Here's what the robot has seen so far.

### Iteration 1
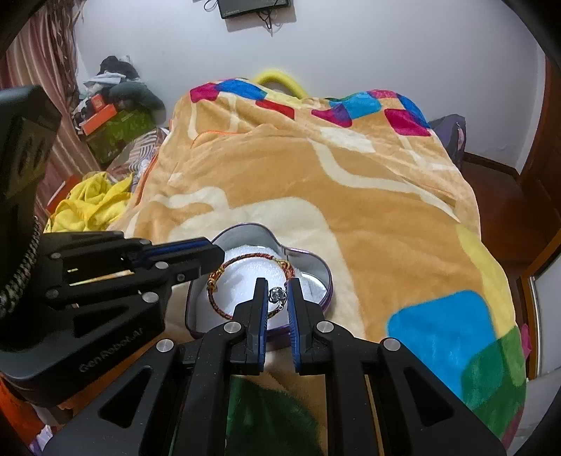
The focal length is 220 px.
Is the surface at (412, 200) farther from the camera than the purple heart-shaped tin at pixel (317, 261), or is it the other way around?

surface at (412, 200)

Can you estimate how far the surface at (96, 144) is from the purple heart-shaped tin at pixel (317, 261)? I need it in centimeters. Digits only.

183.6

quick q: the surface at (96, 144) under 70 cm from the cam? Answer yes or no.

no

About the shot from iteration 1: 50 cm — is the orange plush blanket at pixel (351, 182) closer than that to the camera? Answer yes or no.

yes

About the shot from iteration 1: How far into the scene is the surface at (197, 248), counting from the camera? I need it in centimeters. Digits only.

13.0


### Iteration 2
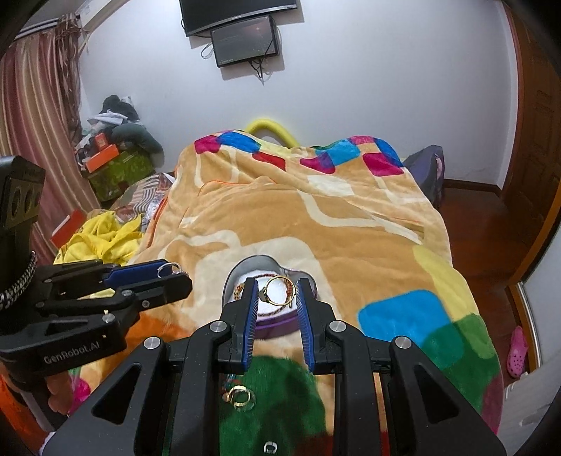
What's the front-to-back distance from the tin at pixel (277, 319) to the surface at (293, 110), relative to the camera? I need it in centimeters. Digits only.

105.0

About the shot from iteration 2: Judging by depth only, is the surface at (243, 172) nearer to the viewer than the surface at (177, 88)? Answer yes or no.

yes

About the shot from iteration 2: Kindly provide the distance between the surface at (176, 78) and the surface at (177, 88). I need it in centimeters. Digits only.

8.3

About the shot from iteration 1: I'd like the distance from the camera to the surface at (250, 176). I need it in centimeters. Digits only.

24.1

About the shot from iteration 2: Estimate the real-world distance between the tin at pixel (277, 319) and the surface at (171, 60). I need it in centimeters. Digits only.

173.1

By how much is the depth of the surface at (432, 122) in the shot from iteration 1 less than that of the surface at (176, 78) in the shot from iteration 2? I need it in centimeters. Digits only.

22.5

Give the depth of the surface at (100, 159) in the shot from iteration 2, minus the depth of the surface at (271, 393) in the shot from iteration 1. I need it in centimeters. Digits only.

101.5

